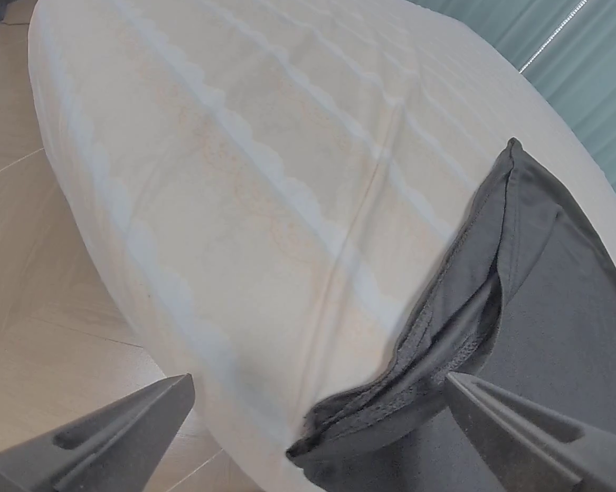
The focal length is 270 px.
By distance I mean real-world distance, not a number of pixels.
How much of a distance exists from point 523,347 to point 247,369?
0.570 ft

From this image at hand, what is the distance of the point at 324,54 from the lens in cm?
22.2

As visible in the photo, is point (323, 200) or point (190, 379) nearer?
point (190, 379)

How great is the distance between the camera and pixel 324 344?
0.113 m

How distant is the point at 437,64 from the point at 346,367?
427 millimetres

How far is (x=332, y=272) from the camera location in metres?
0.128

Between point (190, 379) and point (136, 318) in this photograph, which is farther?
point (136, 318)

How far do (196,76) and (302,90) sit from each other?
7.5 centimetres

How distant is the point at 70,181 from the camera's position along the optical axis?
0.469 feet

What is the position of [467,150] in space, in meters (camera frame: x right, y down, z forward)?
(0.154, -0.094, 0.233)

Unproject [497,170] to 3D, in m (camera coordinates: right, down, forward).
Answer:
(0.189, -0.076, 0.233)

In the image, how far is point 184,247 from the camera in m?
0.113

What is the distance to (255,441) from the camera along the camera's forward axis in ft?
0.323

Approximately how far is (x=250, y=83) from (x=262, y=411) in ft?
0.624

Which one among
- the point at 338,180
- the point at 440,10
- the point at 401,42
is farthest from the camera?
the point at 440,10

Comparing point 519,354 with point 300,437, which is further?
point 519,354

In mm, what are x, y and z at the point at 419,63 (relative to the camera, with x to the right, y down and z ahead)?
(145, -241, 301)

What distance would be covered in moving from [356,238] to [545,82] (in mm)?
1674

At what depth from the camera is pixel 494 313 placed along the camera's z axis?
14.8 centimetres

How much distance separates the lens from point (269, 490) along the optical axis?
10.5 cm

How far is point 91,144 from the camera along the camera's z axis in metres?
0.121

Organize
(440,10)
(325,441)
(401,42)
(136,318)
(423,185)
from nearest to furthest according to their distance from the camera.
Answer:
(325,441), (136,318), (423,185), (401,42), (440,10)

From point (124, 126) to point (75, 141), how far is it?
0.103 ft
